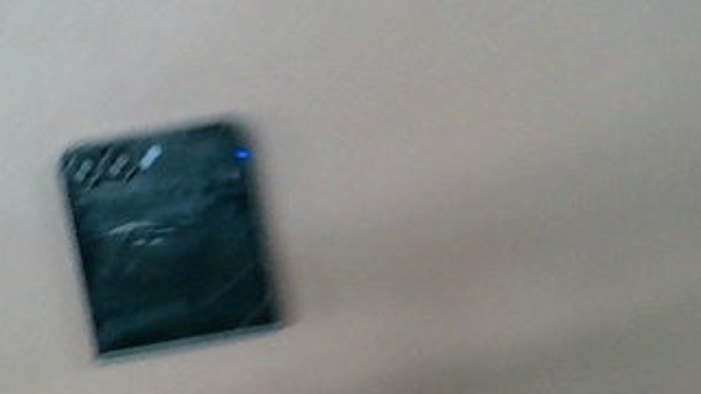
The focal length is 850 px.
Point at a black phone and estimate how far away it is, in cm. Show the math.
Location: (165, 215)
Edge pixels: (152, 133), (186, 340)
Size in pixels = √((186 - 152)² + (340 - 133)²) = 210 px
Real size ≈ 8.2 cm
Distance = focal length · real size / size in pixels = 850 · 8.2 / 210 = 33.2 cm
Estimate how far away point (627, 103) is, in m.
0.325
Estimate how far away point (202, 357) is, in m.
0.337
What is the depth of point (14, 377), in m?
0.337
